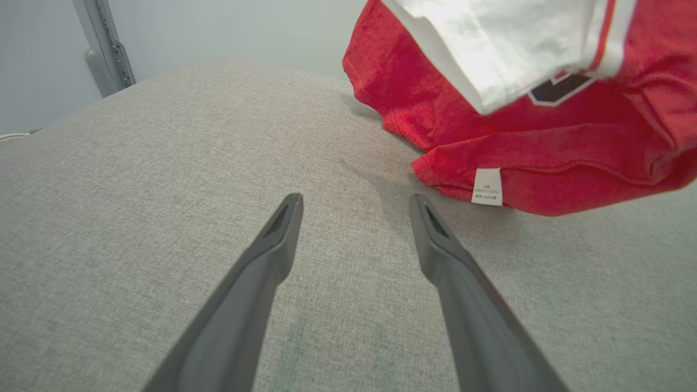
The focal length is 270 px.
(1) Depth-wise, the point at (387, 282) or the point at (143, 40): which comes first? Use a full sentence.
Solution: Depth-wise, of the point at (387, 282) and the point at (143, 40), the nearer is the point at (387, 282).
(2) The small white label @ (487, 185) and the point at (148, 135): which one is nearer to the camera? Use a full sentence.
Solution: Measured from the camera, the closer of the small white label @ (487, 185) and the point at (148, 135) is the small white label @ (487, 185).
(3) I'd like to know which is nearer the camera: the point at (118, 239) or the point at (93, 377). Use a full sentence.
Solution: Of the point at (118, 239) and the point at (93, 377), the lower depth value goes to the point at (93, 377).
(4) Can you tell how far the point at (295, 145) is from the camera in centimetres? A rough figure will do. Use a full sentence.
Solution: Measured from the camera, the point at (295, 145) is 26 cm away.
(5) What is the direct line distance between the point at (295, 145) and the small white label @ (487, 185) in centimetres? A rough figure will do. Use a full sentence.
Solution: Going straight from the point at (295, 145) to the small white label @ (487, 185) covers 17 cm.
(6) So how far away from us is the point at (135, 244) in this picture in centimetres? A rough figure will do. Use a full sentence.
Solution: The point at (135, 244) lies at roughly 17 cm from the camera.
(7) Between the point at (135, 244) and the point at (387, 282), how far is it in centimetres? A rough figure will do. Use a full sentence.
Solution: As the crow flies, the point at (387, 282) to the point at (135, 244) is 17 cm.
